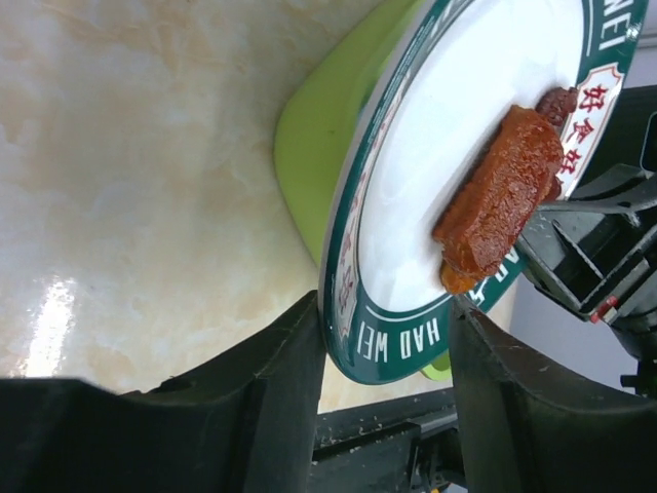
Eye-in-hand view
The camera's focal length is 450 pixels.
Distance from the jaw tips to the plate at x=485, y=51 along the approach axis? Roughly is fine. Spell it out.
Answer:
Seven centimetres
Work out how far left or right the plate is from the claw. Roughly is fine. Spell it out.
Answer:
Right three centimetres
